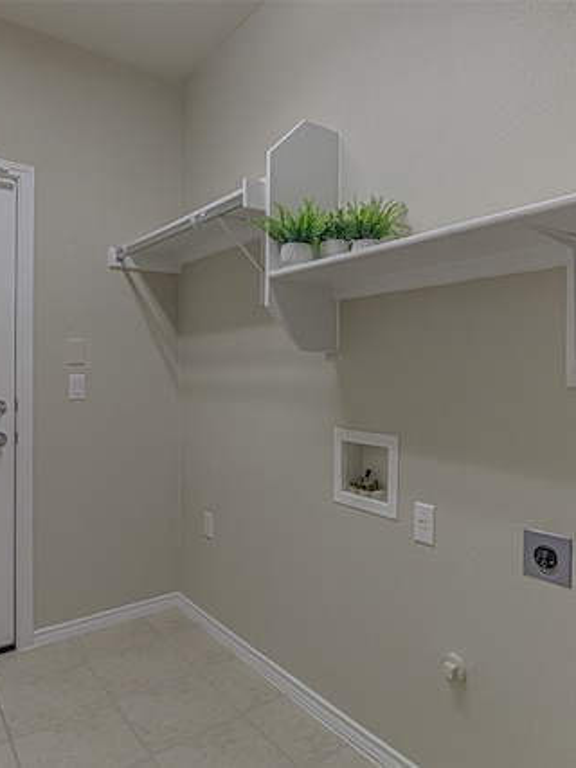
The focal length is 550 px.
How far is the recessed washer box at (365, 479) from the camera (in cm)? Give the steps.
Endpoints: (365, 432), (365, 512)
Actual size: about 26.9 cm
Size in the image = 512 - 432 = 80 px
Distance from the camera = focal length * actual size / size in the image = 550 * 26.9 / 80 = 184.9 cm
